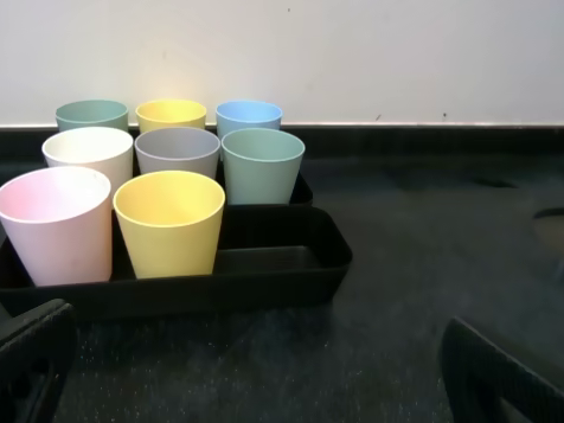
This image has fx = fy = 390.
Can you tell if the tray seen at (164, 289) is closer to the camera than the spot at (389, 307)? Yes.
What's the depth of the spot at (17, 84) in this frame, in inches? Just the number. 15.7
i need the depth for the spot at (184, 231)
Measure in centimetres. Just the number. 23.8
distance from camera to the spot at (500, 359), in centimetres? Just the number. 7.3
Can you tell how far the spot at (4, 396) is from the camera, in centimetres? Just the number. 7.4
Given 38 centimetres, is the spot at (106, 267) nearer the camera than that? Yes.
